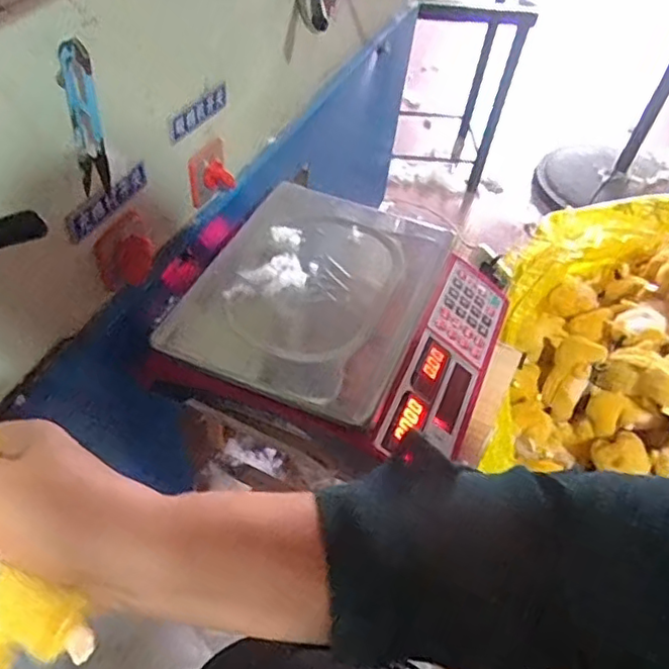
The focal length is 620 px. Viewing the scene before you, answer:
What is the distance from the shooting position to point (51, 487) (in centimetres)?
25.0

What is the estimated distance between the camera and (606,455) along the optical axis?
1.022 m

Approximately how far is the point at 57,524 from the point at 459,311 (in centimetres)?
53.6

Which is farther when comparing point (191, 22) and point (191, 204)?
point (191, 204)

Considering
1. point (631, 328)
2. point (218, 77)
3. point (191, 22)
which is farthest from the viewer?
point (631, 328)

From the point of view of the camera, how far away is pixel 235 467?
0.788m

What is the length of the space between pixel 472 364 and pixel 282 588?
0.454 m

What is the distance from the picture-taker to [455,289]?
2.343ft

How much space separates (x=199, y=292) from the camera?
661 millimetres

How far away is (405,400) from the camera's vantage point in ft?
2.003

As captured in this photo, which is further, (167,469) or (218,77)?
(167,469)

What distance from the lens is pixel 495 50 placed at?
1476mm

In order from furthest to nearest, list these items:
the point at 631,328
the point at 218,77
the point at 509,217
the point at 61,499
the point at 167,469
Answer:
the point at 509,217 → the point at 631,328 → the point at 167,469 → the point at 218,77 → the point at 61,499

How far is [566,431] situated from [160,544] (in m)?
1.000

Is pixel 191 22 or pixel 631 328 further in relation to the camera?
pixel 631 328

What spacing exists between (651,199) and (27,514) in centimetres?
142.7

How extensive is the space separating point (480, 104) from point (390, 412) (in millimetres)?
1320

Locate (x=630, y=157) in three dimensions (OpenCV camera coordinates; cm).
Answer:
(81.2, -48.7, 171.7)

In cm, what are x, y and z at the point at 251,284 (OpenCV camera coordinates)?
(-8.4, -5.0, 62.7)

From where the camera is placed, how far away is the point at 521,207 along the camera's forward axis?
169.5 centimetres

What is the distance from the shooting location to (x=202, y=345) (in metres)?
0.629

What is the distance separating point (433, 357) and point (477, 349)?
0.067 m

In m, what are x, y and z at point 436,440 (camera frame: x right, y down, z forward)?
(0.099, 0.103, 0.611)
